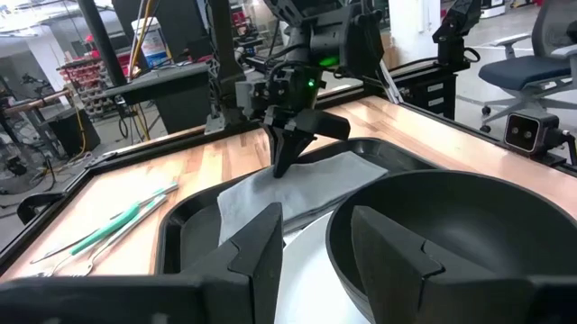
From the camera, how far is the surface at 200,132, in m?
0.749 m.
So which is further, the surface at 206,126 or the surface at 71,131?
The surface at 71,131.
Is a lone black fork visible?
No.
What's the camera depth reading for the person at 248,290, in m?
No person in view.
